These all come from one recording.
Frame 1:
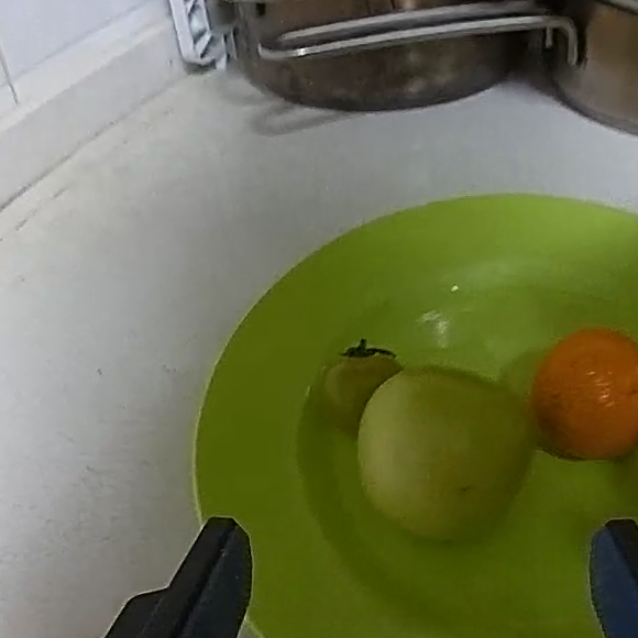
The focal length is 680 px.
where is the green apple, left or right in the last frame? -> right
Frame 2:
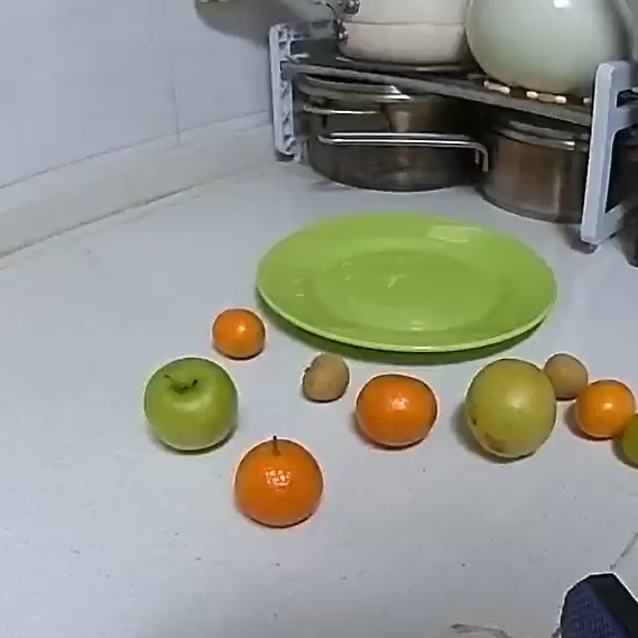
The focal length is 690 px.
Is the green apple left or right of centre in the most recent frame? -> left
